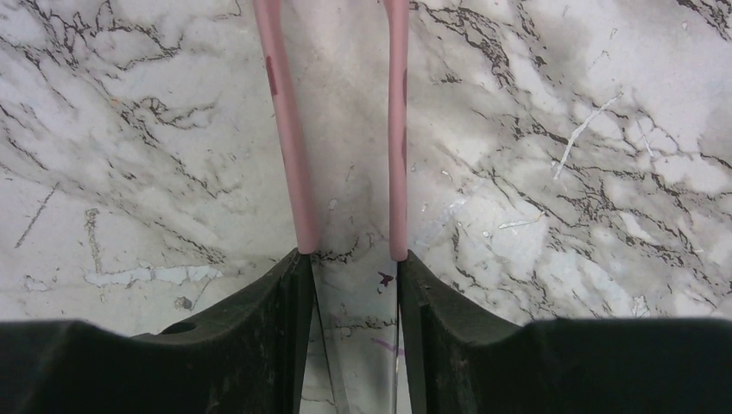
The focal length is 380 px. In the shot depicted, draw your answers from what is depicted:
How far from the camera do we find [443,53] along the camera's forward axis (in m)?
0.145

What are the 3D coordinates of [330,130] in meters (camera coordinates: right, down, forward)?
(-0.015, -0.031, 0.147)

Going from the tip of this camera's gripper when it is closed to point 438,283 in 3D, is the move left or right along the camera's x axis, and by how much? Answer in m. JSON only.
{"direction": "right", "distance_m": 0.025}

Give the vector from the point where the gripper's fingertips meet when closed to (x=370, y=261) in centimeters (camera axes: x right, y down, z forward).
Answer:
(0.6, 0.3, 0.6)

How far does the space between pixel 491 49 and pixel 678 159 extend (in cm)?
9.2

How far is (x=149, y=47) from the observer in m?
0.139

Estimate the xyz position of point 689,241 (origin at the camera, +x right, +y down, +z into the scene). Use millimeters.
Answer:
(140, 14, 161)

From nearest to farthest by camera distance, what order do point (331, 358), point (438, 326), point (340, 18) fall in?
point (438, 326), point (340, 18), point (331, 358)

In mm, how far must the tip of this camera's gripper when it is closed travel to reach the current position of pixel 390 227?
19

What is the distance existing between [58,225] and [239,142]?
0.080 meters

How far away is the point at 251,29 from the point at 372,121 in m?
0.057

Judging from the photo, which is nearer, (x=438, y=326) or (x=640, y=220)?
(x=438, y=326)

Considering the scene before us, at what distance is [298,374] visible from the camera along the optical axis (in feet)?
0.377

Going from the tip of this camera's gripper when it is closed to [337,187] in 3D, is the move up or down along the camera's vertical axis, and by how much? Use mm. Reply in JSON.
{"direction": "up", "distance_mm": 28}

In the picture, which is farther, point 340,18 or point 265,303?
point 340,18

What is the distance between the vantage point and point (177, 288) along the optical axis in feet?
0.502

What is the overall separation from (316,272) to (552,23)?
136 millimetres

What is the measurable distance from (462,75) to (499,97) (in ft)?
0.057

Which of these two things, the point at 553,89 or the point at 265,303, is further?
the point at 553,89

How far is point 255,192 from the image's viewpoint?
0.489 feet

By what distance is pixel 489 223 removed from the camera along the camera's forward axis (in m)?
0.156

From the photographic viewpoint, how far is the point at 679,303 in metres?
0.166

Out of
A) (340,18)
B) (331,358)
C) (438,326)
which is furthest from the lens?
(331,358)

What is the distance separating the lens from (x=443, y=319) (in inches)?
3.07

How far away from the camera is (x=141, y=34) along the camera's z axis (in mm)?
138

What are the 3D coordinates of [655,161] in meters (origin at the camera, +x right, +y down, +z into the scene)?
(0.120, -0.020, 0.155)

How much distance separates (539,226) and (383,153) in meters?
0.073
